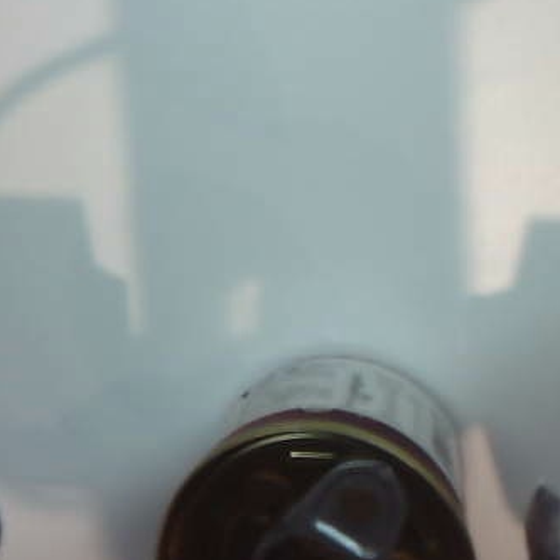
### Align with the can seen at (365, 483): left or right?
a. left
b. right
b

